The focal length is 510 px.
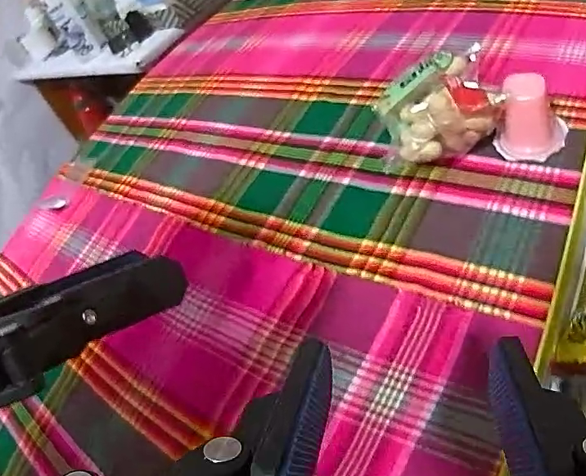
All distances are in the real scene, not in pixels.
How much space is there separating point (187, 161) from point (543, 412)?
0.375m

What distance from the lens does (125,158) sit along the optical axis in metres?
0.476

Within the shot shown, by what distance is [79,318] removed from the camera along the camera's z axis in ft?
0.499

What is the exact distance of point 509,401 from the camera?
0.093 m

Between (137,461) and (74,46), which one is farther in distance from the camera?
(74,46)

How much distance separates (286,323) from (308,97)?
8.14 inches

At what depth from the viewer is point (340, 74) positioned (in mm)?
405

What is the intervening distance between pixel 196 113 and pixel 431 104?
0.874 ft

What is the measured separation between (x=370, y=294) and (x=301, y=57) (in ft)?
0.913

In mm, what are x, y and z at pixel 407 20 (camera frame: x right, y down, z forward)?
(99, -202, 426)

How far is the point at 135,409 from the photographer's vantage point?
281mm

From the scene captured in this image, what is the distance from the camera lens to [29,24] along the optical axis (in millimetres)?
1116

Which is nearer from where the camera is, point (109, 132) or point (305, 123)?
point (305, 123)

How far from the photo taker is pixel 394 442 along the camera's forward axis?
20.5cm

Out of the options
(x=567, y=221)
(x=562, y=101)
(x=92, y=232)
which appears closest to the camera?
(x=567, y=221)

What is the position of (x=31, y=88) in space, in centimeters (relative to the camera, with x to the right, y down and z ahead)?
(-73.1, -38.3, 119.7)

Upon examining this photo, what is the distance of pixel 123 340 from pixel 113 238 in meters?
0.107

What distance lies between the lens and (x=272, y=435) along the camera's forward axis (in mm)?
86

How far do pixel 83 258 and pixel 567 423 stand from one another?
1.306 ft

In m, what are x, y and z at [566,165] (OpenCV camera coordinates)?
(0.153, -0.041, 0.251)

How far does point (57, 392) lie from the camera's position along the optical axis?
0.320 m

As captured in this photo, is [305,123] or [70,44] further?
[70,44]

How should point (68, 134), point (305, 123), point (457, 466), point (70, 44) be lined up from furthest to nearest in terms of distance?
point (68, 134) > point (70, 44) > point (305, 123) > point (457, 466)
